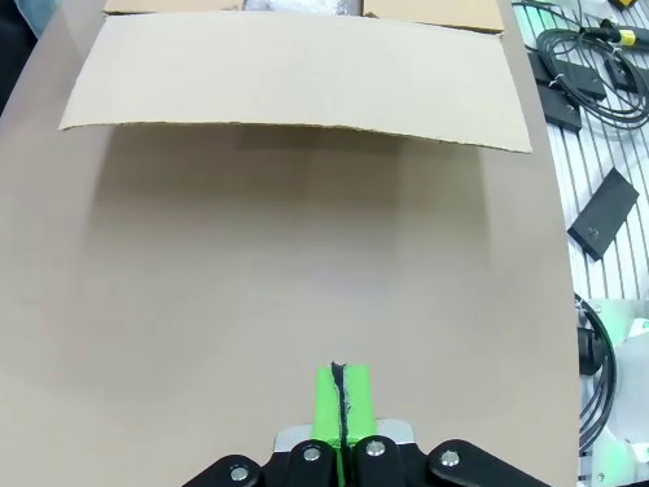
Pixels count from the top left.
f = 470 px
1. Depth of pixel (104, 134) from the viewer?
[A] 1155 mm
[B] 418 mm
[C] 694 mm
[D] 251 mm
[B] 418 mm
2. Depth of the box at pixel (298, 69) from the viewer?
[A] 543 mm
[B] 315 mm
[B] 315 mm
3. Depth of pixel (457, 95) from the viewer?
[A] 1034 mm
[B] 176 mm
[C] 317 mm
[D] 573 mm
[C] 317 mm
